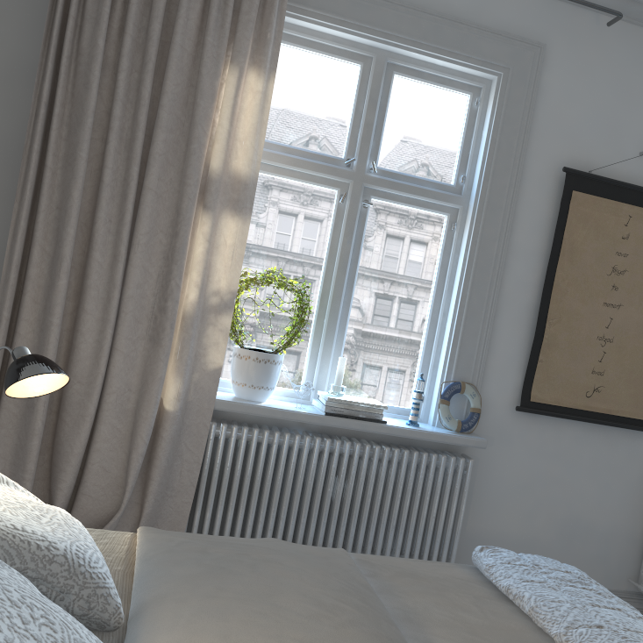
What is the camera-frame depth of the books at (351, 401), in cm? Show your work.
Edges: (317, 396), (387, 406)
Actual span across the line of sight ≈ 30.3 cm
Span in pixels = √((387 - 317)² + (406 - 396)²) = 71 px
Focal length ≈ 780 px
Depth = focal length · actual span / span in pixels = 780 · 30.3 / 71 = 332.9 cm
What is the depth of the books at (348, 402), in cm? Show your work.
Edges: (318, 398), (386, 407)
Actual span across the line of sight ≈ 29.6 cm
Span in pixels = √((386 - 318)² + (407 - 398)²) = 69 px
Depth = focal length · actual span / span in pixels = 780 · 29.6 / 69 = 334.6 cm
